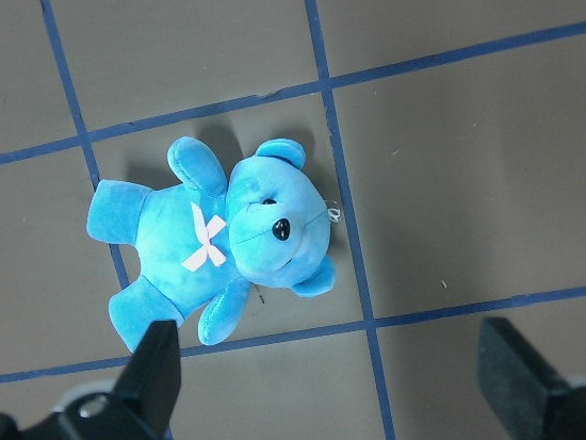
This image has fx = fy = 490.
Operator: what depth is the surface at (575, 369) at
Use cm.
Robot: 46.8 centimeters
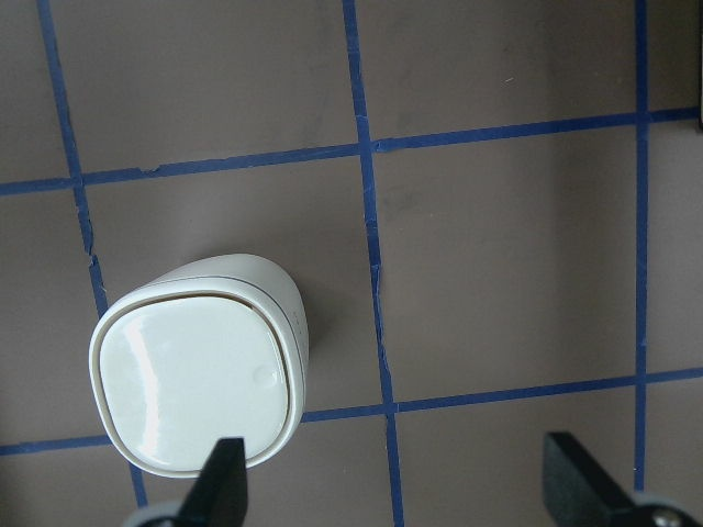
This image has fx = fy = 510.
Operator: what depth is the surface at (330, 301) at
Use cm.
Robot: 45.2 centimeters
